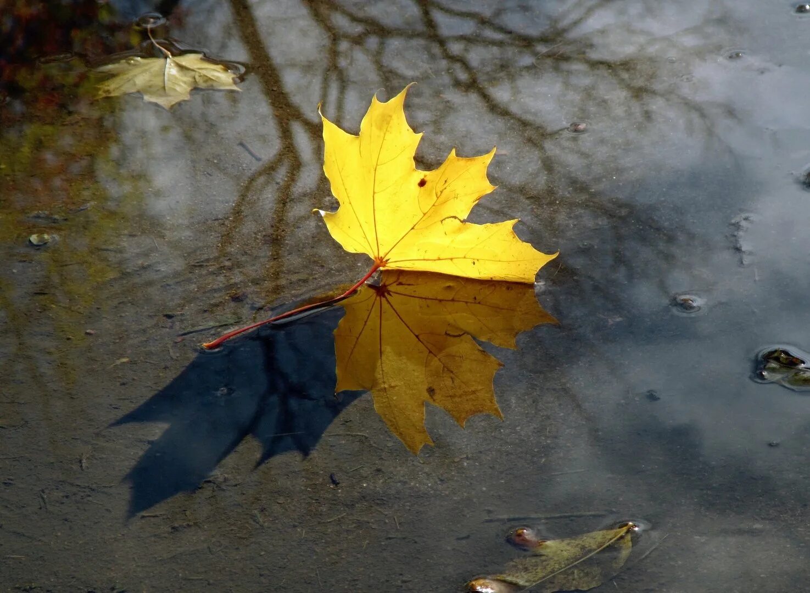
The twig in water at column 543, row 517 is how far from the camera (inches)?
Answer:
20 in
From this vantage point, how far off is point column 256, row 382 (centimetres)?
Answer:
58 cm
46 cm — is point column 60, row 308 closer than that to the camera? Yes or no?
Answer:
no
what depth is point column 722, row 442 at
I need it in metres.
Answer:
0.54 m
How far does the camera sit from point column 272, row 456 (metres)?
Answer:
0.55 m
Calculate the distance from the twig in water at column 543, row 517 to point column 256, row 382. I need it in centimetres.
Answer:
15 cm
